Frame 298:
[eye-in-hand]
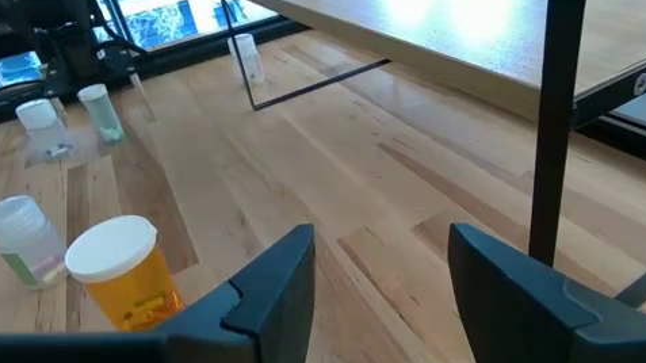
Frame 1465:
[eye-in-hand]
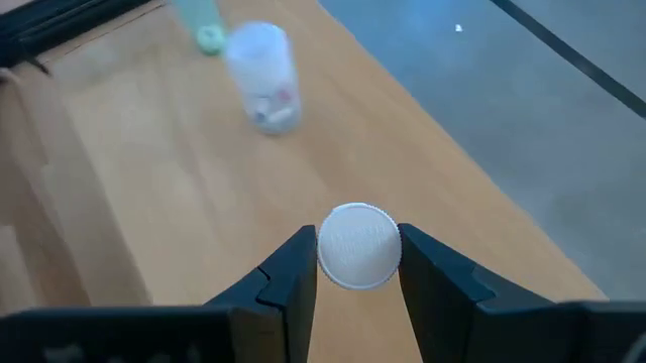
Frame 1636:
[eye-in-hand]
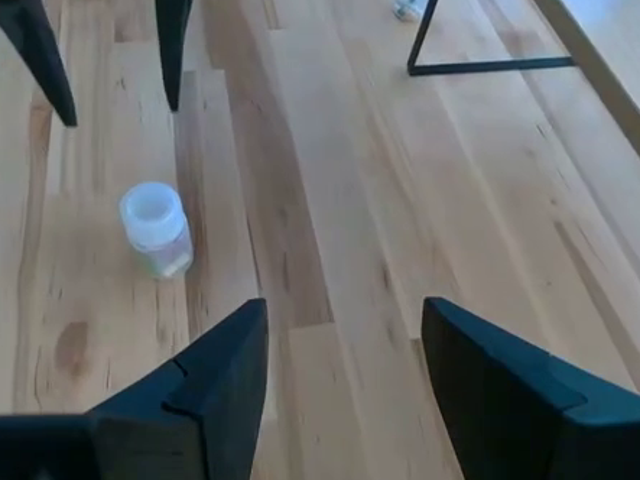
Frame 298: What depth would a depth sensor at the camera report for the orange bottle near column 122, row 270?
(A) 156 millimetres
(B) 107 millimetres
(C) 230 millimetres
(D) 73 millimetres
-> (C) 230 millimetres
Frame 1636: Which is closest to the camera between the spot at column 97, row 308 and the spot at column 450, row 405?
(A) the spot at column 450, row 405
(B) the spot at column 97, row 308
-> (A) the spot at column 450, row 405
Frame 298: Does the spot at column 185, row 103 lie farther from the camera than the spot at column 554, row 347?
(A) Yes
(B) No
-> (A) Yes
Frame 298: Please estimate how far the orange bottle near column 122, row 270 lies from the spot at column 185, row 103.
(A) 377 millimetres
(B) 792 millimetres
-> (A) 377 millimetres
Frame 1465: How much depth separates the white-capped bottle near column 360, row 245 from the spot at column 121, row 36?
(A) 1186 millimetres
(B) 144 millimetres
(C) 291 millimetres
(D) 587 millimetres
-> (B) 144 millimetres
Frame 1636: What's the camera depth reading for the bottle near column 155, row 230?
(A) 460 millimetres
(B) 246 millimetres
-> (B) 246 millimetres
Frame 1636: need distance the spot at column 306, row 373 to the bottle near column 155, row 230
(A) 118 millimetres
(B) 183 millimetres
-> (A) 118 millimetres
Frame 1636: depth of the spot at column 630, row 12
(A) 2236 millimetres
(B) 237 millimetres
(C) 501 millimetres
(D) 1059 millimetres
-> (B) 237 millimetres
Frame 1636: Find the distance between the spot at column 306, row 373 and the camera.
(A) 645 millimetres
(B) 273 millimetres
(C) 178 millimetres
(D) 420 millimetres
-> (B) 273 millimetres
